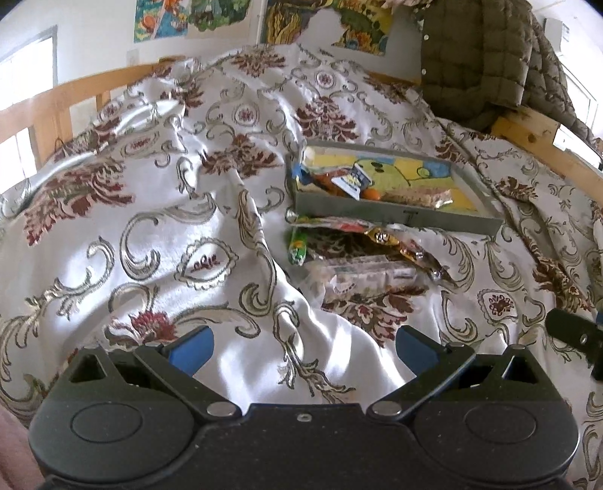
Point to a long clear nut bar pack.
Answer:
[368, 277]

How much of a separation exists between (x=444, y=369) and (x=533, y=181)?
674 mm

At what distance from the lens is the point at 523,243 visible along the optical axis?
0.390m

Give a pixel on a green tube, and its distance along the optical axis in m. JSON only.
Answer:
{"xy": [298, 247], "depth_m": 0.292}

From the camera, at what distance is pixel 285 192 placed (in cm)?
40.4

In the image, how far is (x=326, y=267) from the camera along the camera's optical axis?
271 millimetres

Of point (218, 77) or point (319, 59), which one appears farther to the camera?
point (319, 59)

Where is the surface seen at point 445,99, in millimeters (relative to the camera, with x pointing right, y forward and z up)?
(462, 737, 529)

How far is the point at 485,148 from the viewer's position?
59.1 cm

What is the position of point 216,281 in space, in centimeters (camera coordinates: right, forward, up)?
(-8.0, 24.7, -1.9)

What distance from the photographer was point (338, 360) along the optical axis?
0.687 feet

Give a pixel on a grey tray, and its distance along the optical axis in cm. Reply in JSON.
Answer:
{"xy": [400, 217], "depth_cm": 38.4}

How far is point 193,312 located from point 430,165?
57.2 centimetres

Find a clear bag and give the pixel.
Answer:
(418, 196)

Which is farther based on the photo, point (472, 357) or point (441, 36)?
point (441, 36)

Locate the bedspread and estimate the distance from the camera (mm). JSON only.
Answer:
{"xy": [170, 226], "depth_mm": 248}

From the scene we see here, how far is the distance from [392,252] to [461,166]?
44.5 centimetres

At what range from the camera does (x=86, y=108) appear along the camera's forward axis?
411 millimetres

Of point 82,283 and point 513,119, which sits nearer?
point 82,283

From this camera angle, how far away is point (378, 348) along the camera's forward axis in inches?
8.92

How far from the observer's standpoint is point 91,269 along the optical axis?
0.184 metres

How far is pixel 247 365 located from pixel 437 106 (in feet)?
3.160
